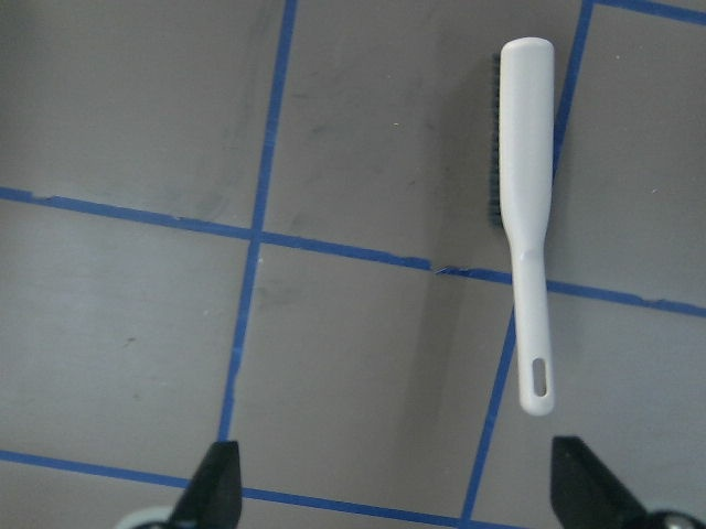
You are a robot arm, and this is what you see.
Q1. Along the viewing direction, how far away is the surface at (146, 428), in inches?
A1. 18.2 inches

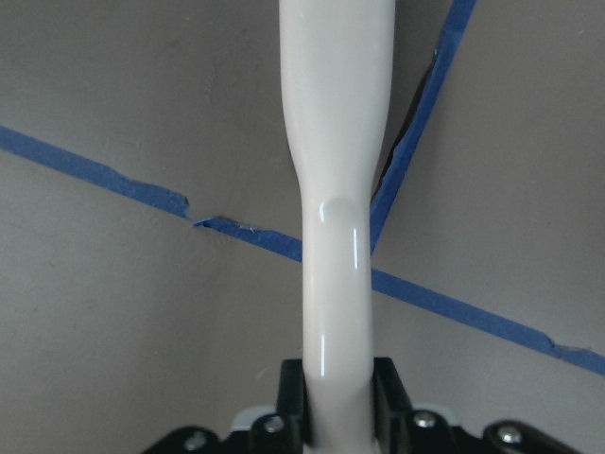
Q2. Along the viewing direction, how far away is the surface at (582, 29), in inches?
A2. 7.7 inches

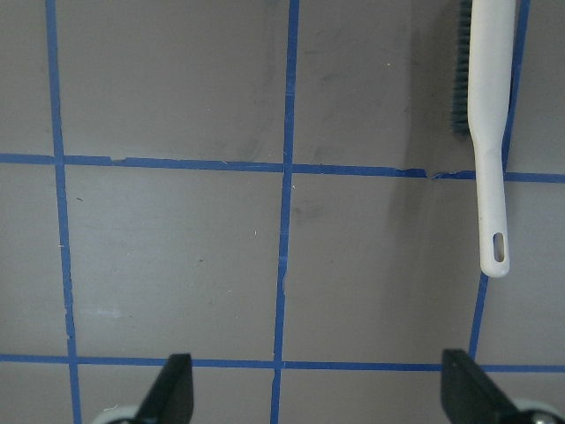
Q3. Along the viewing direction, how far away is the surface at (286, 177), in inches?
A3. 17.5 inches

